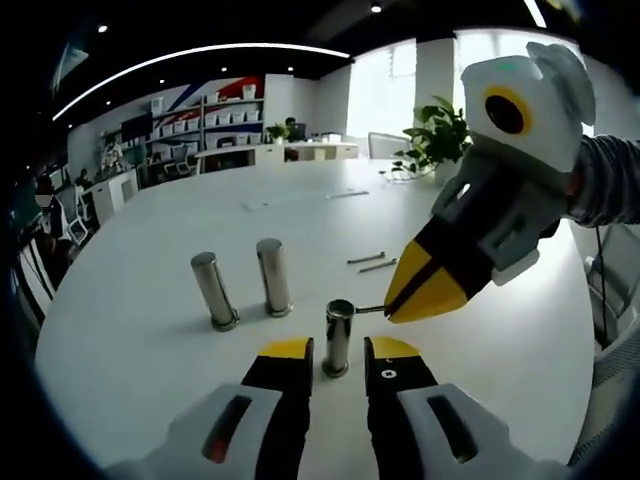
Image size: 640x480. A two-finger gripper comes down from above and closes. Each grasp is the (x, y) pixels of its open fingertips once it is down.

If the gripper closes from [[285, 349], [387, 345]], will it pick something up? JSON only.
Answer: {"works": true}

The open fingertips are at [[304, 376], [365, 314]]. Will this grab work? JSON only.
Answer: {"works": true}

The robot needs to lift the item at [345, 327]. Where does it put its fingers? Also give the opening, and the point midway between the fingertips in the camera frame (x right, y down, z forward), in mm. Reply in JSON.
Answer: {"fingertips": [[309, 380], [358, 311]], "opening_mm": 59, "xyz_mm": [2, 57, 115]}

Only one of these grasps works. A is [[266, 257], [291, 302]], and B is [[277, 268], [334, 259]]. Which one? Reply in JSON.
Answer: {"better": "A", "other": "finger_hits_object"}

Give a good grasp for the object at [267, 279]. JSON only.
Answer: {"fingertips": [[248, 281], [298, 275]]}

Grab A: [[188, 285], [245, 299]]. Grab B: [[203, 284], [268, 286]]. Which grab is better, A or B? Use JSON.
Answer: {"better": "A", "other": "blocked"}

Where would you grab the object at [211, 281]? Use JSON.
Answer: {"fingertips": [[189, 300], [237, 282]]}

